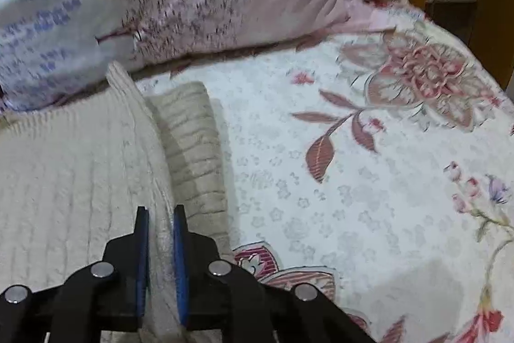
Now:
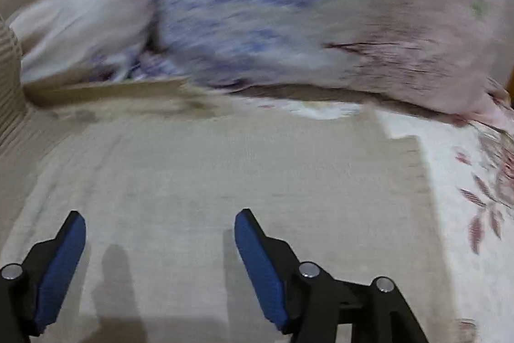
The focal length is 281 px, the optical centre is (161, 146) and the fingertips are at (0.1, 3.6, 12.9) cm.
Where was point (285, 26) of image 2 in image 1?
[61, 41]
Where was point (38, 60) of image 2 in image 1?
out of view
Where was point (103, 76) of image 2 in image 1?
out of view
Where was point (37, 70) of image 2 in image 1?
out of view
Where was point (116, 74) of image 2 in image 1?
out of view
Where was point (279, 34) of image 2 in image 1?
[57, 51]
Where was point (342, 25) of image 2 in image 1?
[104, 17]
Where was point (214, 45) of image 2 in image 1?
[23, 78]
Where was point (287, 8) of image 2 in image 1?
[56, 27]
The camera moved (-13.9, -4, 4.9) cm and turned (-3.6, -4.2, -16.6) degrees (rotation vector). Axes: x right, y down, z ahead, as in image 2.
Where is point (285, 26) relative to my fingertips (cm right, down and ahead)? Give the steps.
In image 1: (61, 41)
Lens distortion: too large to triangulate
Depth by eye ≈ 18.8 cm
Right of the camera ≈ 9.6 cm
Down from the camera ≈ -9.3 cm
Offset = (right, down, depth) − fingertips = (9.6, -9.3, 18.8) − (0.1, 3.6, 12.9) = (9.5, -12.9, 5.9) cm
Between the fingers? no
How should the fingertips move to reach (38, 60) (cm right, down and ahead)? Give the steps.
In image 1: out of view, so can't triangulate
Depth by eye ≈ 22.1 cm
Right of the camera ≈ -10.8 cm
Down from the camera ≈ -7.6 cm
Offset = (right, down, depth) − fingertips = (-10.8, -7.6, 22.1) − (0.1, 3.6, 12.9) = (-10.9, -11.2, 9.2) cm
Between the fingers? no
